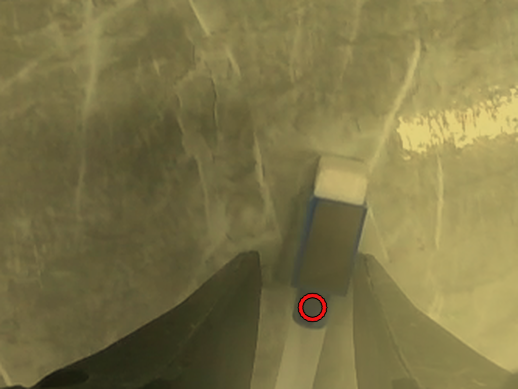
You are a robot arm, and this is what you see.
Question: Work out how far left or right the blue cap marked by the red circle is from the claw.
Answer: 2 mm to the right to line up with the blue cap marked by the red circle.

